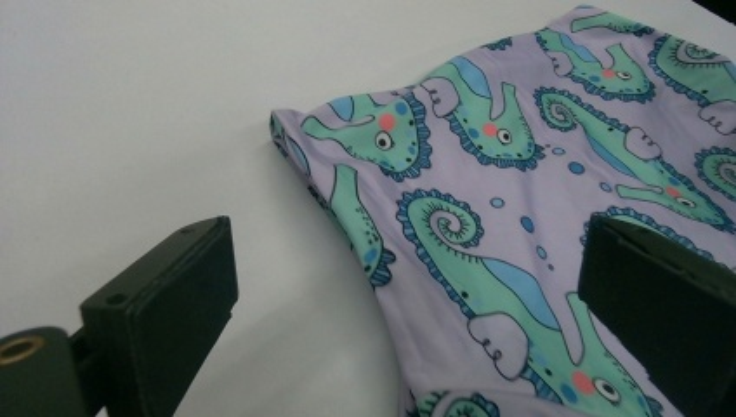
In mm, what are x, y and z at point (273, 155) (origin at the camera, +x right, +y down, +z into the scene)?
(-44, -25, 174)

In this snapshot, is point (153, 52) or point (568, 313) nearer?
point (568, 313)

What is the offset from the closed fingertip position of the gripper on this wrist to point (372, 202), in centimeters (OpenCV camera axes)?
(-0.8, -1.0, 3.2)

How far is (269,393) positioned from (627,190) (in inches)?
7.70

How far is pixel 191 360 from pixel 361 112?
13.7 cm

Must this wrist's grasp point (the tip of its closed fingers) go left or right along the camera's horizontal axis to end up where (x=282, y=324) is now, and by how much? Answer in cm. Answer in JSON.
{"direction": "left", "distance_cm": 4.0}

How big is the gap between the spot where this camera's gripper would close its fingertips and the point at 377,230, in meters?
0.024

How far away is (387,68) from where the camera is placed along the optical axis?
0.226 m

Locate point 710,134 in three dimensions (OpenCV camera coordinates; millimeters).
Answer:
(222, -48, 242)

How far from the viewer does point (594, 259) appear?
3.42 inches

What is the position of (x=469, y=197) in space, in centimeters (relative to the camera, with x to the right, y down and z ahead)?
(4.6, -0.5, 17.4)

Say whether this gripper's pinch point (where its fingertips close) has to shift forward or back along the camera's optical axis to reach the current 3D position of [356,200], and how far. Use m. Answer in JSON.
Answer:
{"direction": "forward", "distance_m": 0.029}

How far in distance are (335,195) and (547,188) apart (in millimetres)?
110

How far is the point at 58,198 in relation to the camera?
0.143 m

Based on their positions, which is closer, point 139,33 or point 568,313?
point 568,313

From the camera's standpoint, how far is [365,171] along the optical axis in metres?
0.157

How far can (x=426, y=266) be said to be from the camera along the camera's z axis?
0.139 metres

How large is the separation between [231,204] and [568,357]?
0.143 metres

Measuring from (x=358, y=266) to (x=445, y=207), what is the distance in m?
0.046

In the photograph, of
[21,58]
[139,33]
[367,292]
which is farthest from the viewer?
[139,33]

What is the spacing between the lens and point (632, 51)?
26.4cm

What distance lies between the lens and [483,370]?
0.118 metres

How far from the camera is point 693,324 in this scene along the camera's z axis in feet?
0.217

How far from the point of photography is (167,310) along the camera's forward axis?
0.214 ft

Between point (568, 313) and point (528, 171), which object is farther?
point (528, 171)

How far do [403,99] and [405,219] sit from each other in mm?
69

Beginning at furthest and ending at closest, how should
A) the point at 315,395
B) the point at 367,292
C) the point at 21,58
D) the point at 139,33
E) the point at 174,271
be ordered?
the point at 139,33 > the point at 21,58 > the point at 367,292 > the point at 315,395 > the point at 174,271
